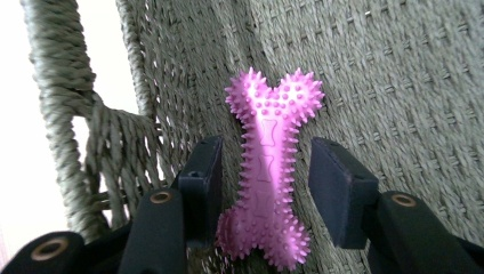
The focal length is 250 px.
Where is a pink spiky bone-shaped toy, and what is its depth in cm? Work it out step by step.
Position in the image: (259, 225)
Endpoints: (264, 250), (275, 89)
Size in the image = sqrt((275 - 264)**2 + (250 - 89)**2) = 161 px
Physical size ~ 8.6 cm
Depth = focal length * physical size / size in the image = 250 * 8.6 / 161 = 13.4 cm
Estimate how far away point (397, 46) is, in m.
0.154
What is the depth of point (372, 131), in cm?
15.8
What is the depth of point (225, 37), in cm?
18.1
